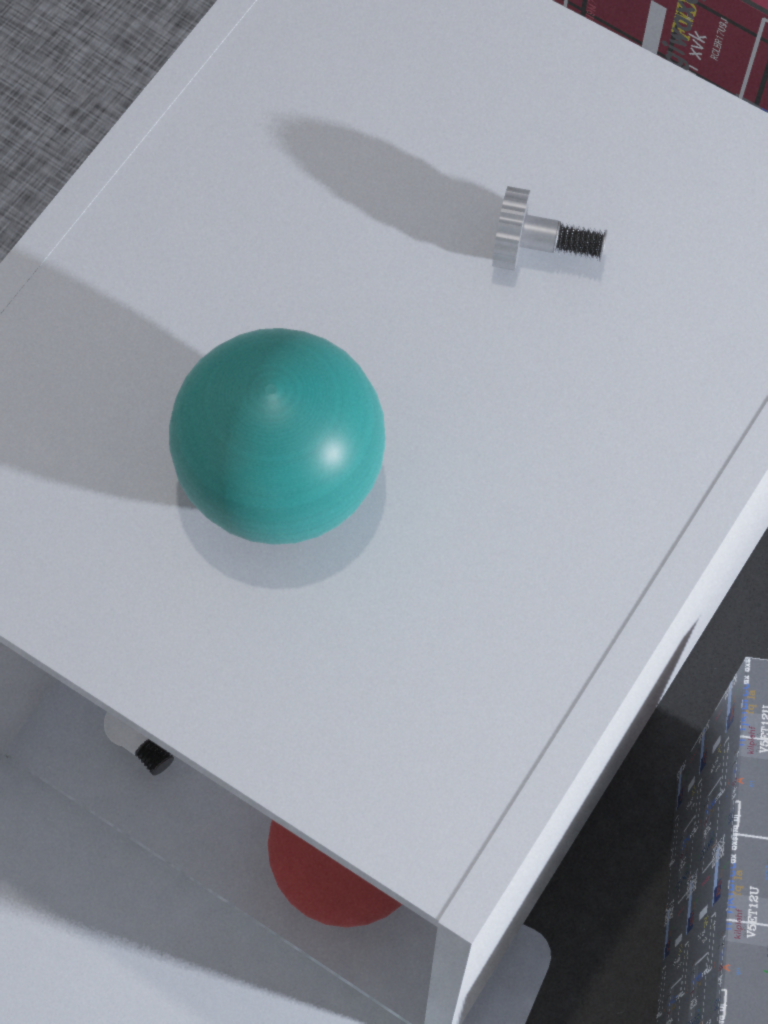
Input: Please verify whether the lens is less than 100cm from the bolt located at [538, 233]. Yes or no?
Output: Yes
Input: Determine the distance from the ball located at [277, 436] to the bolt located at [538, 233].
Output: 14.0cm
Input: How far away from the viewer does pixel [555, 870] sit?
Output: 90.5cm
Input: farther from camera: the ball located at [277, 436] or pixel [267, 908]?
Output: Pixel [267, 908]
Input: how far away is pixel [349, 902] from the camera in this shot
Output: 83.7cm
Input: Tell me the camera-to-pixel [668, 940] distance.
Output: 87.6cm
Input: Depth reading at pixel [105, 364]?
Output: 65.7cm
